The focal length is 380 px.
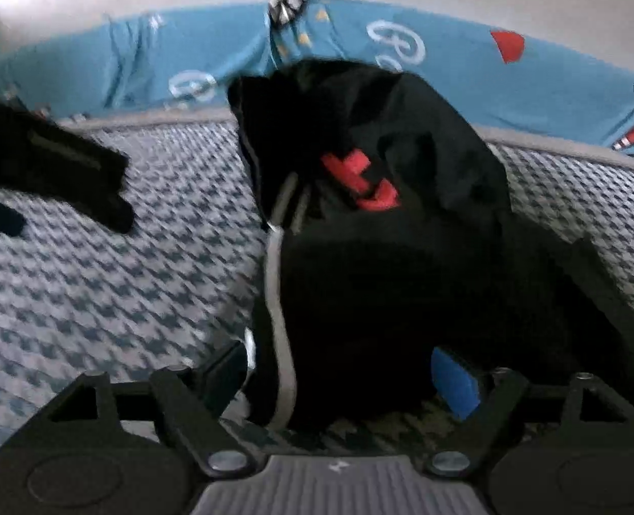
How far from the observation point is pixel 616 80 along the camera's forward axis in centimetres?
43.7

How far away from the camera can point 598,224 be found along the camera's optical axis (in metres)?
0.318

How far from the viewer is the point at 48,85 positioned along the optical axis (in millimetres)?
496

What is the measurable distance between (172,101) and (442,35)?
1.325 feet

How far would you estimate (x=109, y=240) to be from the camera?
286mm

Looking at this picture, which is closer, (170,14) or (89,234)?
(89,234)

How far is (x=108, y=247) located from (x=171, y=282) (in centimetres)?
8.0

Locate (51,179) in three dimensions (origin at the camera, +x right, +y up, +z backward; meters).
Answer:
(-0.115, 0.033, -0.132)

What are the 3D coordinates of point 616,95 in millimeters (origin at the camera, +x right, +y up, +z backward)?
(498, 277, -445)

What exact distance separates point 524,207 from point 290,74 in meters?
0.255

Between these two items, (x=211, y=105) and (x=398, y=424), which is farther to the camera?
(x=211, y=105)

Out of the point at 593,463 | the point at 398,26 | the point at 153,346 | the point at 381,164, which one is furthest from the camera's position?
the point at 398,26

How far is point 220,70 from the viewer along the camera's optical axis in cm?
48.9

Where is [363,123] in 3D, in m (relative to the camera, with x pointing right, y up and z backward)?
(0.037, 0.109, -0.296)

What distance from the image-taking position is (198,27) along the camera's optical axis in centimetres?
46.7

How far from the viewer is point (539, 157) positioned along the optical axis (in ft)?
1.434

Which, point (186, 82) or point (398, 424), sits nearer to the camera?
point (398, 424)

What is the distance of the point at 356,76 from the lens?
0.301 metres

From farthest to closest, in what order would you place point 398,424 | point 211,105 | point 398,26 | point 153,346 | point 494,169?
point 211,105 > point 398,26 > point 494,169 > point 153,346 > point 398,424

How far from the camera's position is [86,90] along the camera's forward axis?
0.501m

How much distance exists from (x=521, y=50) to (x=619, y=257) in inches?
14.03

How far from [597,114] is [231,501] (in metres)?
0.680

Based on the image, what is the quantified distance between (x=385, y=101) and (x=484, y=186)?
122 millimetres
